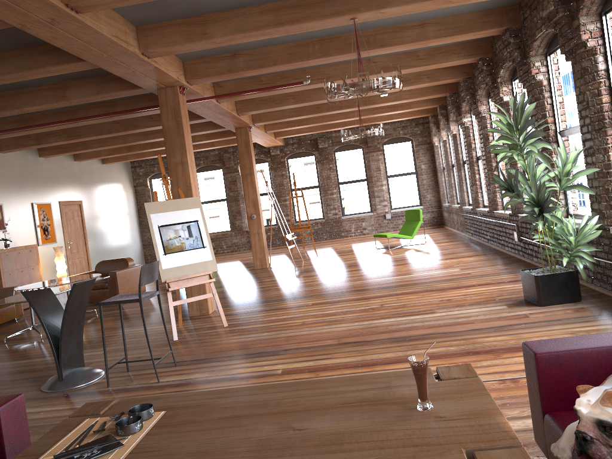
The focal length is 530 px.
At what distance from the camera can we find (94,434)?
2047 millimetres

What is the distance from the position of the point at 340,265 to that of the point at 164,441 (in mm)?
8377

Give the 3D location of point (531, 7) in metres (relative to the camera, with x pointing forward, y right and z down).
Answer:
(6.14, 2.62, -2.29)

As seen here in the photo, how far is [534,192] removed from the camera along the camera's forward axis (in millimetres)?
5052

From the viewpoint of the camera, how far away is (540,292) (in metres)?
5.12

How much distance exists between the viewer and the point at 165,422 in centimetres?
207

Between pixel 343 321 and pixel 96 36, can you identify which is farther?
pixel 343 321

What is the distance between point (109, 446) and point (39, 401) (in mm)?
2958

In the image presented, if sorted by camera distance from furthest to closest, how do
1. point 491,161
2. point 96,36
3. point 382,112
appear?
point 382,112 → point 491,161 → point 96,36

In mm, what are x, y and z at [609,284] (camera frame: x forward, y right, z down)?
(5210, 2985, 785)

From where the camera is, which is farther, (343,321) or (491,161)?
(491,161)

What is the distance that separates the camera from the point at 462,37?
22.2 feet

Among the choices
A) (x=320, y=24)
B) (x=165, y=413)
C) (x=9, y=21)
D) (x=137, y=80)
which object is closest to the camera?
(x=165, y=413)

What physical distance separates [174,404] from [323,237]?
13.9 metres

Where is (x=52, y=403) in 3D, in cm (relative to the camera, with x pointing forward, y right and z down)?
(426, -204, 160)

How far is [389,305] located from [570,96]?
3.13 m

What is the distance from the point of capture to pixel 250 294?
8.23m

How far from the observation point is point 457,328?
4.79 metres

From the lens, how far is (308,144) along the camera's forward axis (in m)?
16.1

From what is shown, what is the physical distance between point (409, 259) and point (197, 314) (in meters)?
4.33

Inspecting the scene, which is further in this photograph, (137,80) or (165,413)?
(137,80)

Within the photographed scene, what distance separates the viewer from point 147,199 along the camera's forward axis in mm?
16738

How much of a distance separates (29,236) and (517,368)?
10.5 m
